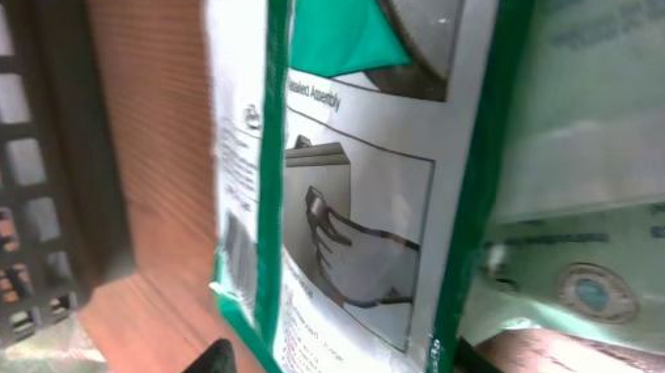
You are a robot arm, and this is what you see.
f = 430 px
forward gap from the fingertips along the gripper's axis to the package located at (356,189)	19 millimetres
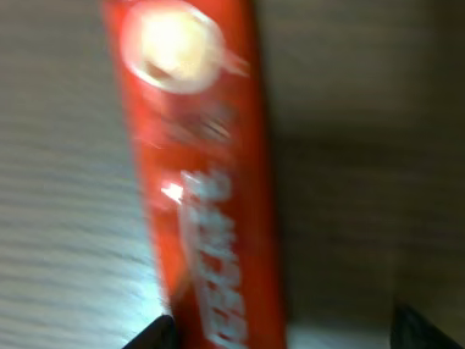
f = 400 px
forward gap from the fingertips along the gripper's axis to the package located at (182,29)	15 millimetres
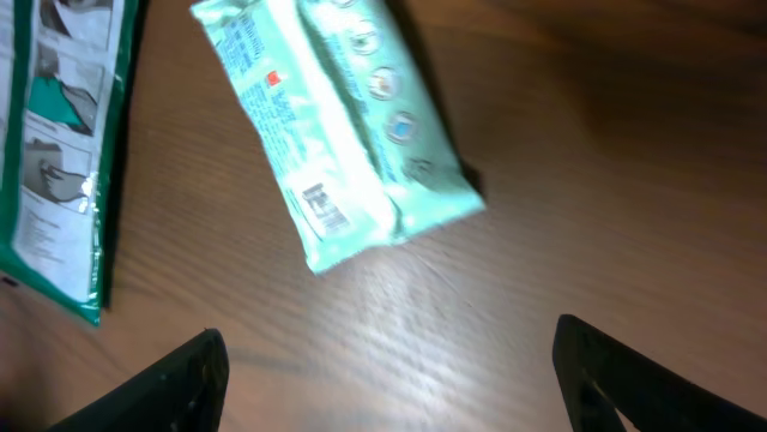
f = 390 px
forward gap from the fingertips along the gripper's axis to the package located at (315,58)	93 millimetres
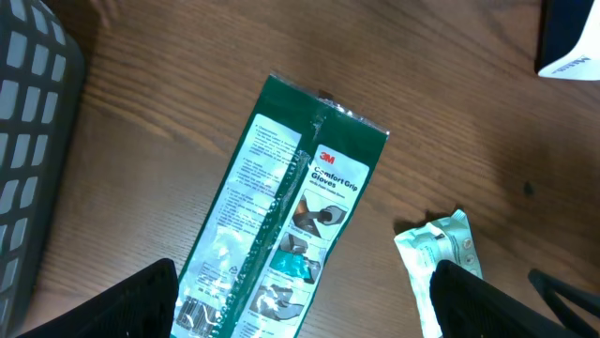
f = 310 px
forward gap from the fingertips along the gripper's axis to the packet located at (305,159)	209 millimetres
